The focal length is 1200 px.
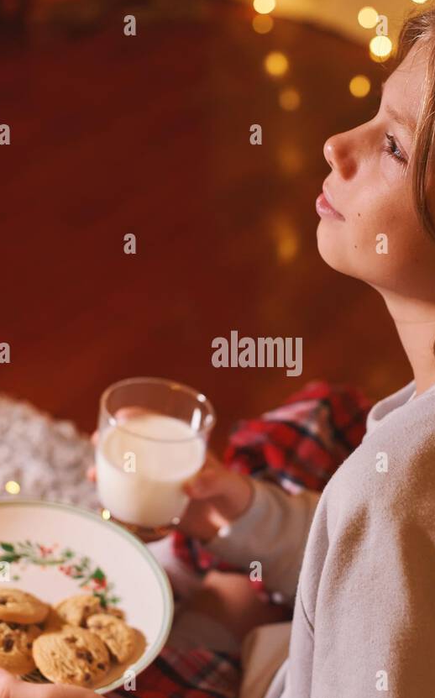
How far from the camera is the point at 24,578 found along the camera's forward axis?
1.24 meters

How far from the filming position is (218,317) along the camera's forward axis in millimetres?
2249

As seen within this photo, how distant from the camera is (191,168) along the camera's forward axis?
267 centimetres

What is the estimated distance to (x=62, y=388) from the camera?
2.02m

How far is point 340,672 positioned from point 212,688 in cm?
34

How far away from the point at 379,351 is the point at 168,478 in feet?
3.30

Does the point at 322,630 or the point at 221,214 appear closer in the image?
the point at 322,630

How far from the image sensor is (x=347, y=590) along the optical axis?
879mm

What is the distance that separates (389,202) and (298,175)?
5.82 ft

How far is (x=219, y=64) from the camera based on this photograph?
3.06 m

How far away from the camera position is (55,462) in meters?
1.81

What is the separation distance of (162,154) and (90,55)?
18.8 inches

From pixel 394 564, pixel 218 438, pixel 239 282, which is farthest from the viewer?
pixel 239 282

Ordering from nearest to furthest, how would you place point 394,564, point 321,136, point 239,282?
1. point 394,564
2. point 239,282
3. point 321,136

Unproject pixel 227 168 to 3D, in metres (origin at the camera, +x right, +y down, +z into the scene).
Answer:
(0.02, -0.40, 2.69)

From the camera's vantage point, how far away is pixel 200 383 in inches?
82.2

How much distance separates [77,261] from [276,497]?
109cm

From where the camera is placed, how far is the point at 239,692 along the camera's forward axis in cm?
123

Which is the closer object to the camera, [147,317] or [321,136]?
[147,317]

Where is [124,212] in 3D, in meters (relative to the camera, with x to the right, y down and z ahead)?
(-0.19, -0.28, 2.51)

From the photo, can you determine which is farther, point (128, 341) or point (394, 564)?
point (128, 341)

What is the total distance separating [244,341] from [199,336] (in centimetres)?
9

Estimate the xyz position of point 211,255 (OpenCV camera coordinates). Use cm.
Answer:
(-1, -19, 242)
